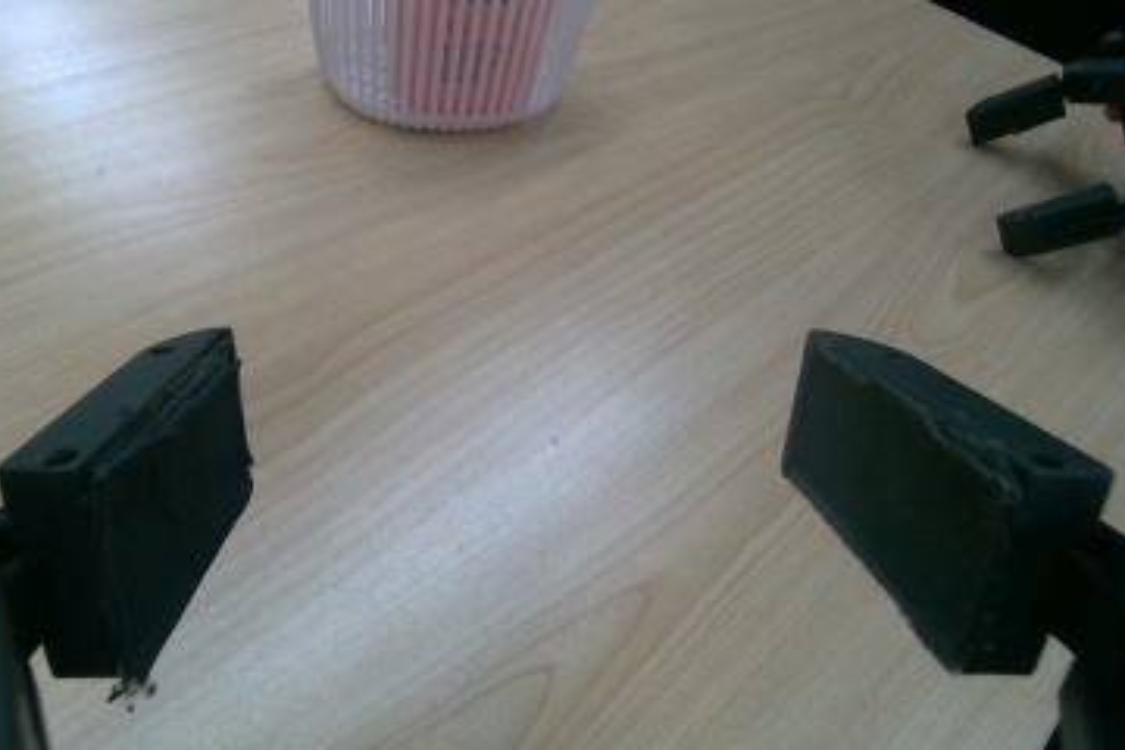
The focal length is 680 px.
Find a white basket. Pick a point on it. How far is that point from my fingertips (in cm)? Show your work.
Where the fingertips would meet: pixel (535, 387), depth ≈ 11.2 cm
White basket: pixel (435, 64), depth ≈ 29.1 cm
Ahead = object depth − fingertip depth = 29.1 − 11.2 = 17.9 cm
Right of the fingertips ≈ -2.7 cm
Down from the fingertips ≈ -13.6 cm
Total distance = √(ahead² + right² + down²) = √(17.9² + (-2.7)² + (-13.6)²) = 22.6 cm
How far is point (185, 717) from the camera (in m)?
0.169
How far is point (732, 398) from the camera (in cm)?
25.1
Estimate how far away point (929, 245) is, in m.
0.322
